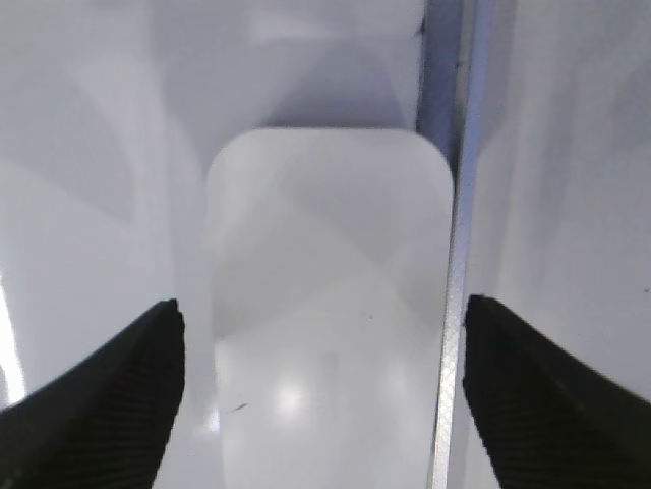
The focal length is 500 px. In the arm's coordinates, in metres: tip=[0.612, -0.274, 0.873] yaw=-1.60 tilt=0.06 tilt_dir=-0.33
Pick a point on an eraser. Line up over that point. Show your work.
Eraser: at (326, 234)
Going straight down, the gripper lands at: (321, 307)
Error right in the image ≈ 0.001 m
Error up in the image ≈ 0.021 m
Image right, in the arm's axes = (cos(yaw), sin(yaw)) = (cos(-1.60), sin(-1.60)) = (-0.029, -1.000)
Image up, in the arm's axes = (-sin(yaw), cos(yaw)) = (1.000, -0.029)
Move = error right * image right + error up * image up = 0.001 * (-0.029, -1.000) + 0.021 * (1.000, -0.029) = (0.021, -0.002) m
New position = tip + move = (0.612, -0.274) + (0.021, -0.002) = (0.633, -0.276) m
Distance to move = sqrt(0.021^2 + (-0.002)^2) = 0.021 m
Lined up before the move (within 0.02 m)? 0.021 >= 0.02, so no
